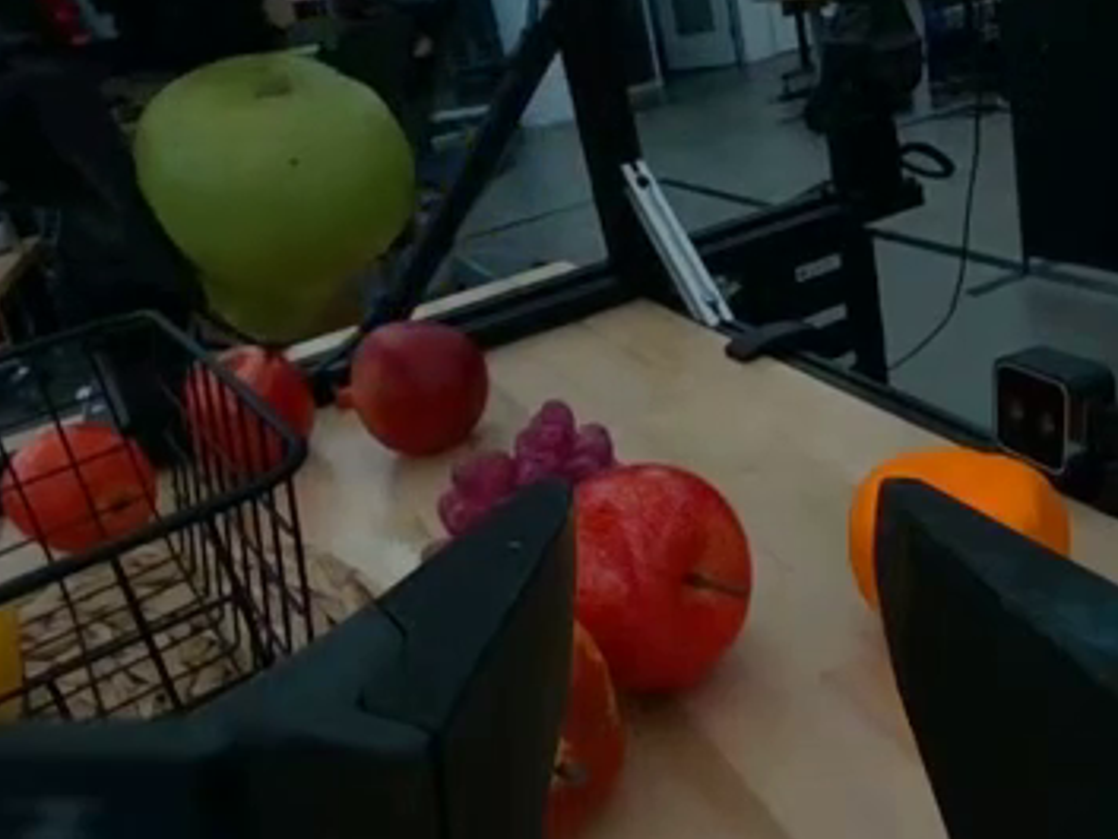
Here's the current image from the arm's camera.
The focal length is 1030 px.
Q1. In this image, is the red pomegranate @ (413, 391) narrower than 5 cm? Return JSON.
A1. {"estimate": false}

Q2. Which object has the greater depth, the red pomegranate @ (413, 391) or the fruit @ (666, 571)? Return JSON.
A2. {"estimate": "red pomegranate"}

